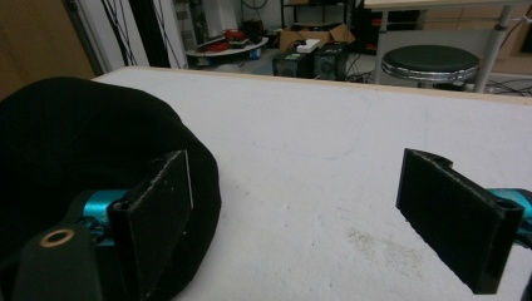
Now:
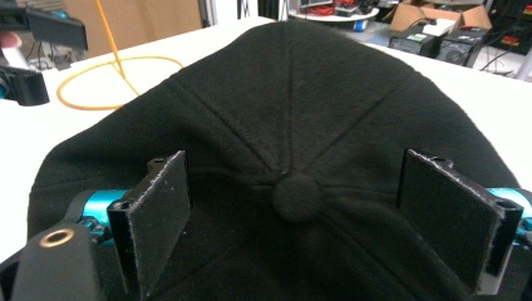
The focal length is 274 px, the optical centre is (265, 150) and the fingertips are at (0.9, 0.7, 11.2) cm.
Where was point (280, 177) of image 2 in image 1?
[37, 166]
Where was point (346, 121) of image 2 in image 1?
[82, 127]
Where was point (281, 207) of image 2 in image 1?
[38, 181]
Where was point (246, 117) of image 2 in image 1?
[14, 139]
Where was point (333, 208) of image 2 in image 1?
[77, 176]
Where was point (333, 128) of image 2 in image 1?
[73, 133]
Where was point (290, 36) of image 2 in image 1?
[44, 87]
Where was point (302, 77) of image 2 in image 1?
[51, 110]
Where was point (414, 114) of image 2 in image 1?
[122, 116]
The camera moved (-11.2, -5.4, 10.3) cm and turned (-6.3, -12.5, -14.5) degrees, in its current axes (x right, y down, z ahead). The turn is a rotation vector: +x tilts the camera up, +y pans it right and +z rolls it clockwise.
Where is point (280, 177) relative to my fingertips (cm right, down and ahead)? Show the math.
In image 1: (37, 166)
Lens distortion: small
Corrected for the turn = (37, 166) rotated by (6.3, 12.5, 14.5) degrees = (128, 92)
Parallax in x = 128 - 280 = -152 px
Pixels from centre = 128 - 265 = -137 px
Depth = (focal length × move right - pixels from centre × move ahead) / parallax = (274 × (-11.2) - (-137) × 10.3) / (-152) = (-3068.8 - (-1411.1)) / (-152) = -1657.7 / (-152) = 10.9 cm
Right of the camera = (x - centre x) × depth / focal length = (280 - 265) × 10.9 / 274 = 0.6 cm
Down from the camera = (y - centre y) × depth / focal length = (177 - 150) × 10.9 / 274 = 1.1 cm
From the fingertips = (right, down, depth) - fingertips = (0.6, 1.1, 10.9) - (0.9, 0.7, 11.2) = (-0.3, 0.4, -0.3) cm
Between the fingers? yes
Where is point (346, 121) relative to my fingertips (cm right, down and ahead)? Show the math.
In image 1: (82, 127)
Lens distortion: small
Corrected for the turn = (82, 127) rotated by (6.3, 12.5, 14.5) degrees = (169, 66)
Parallax in x = 169 - 346 = -177 px
Pixels from centre = 169 - 265 = -96 px
Depth = (focal length × move right - pixels from centre × move ahead) / parallax = (274 × (-11.2) - (-96) × 10.3) / (-177) = (-3068.8 - (-988.8)) / (-177) = -2080 / (-177) = 11.8 cm
Right of the camera = (x - centre x) × depth / focal length = (346 - 265) × 11.8 / 274 = 3.5 cm
Down from the camera = (y - centre y) × depth / focal length = (121 - 150) × 11.8 / 274 = -1.2 cm
From the fingertips = (right, down, depth) - fingertips = (3.5, -1.2, 11.8) - (0.9, 0.7, 11.2) = (2.6, -1.9, 0.6) cm
Between the fingers? maybe
